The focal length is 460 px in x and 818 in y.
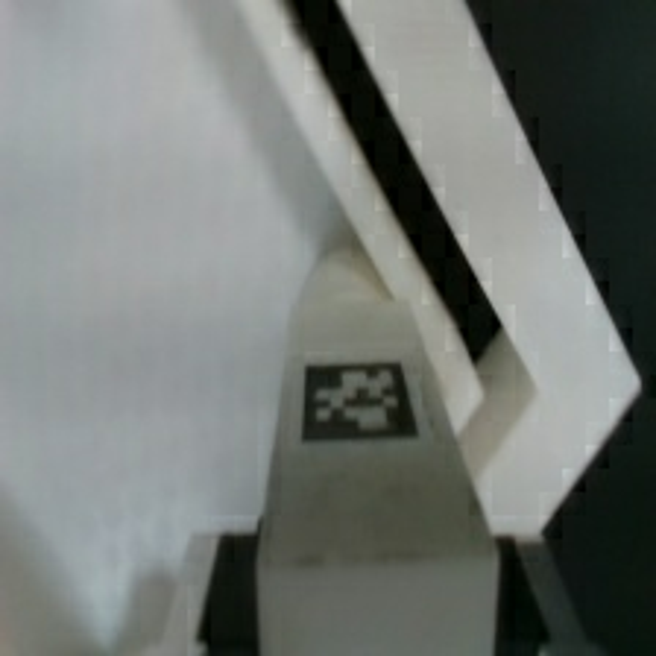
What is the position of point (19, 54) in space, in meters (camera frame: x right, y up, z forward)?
(-0.091, 0.044, 0.134)

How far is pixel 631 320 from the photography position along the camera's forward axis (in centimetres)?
15.0

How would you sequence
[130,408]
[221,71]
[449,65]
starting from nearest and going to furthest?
[449,65] → [221,71] → [130,408]

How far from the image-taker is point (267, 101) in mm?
136

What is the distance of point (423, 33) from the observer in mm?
107

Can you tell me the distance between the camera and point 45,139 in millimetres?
138

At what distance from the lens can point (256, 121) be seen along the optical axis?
137mm

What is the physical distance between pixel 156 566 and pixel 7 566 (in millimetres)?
55

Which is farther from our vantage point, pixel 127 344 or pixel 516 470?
pixel 127 344

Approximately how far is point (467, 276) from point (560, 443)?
0.123 feet

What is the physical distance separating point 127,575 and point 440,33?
146 mm

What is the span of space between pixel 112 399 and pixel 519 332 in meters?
0.13

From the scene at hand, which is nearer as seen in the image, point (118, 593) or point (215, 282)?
point (215, 282)

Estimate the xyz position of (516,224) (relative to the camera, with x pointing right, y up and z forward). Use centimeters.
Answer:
(4.6, 1.4, 11.5)

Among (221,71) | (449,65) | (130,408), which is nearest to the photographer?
(449,65)

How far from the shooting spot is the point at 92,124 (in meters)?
0.14

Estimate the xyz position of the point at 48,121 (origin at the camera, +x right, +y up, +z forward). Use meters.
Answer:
(-0.084, 0.034, 0.137)

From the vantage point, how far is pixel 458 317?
0.14 metres

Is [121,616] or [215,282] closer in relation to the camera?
[215,282]

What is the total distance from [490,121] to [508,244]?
0.71 inches

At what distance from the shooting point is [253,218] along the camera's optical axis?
0.14 m

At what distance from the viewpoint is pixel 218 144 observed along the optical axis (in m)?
0.14
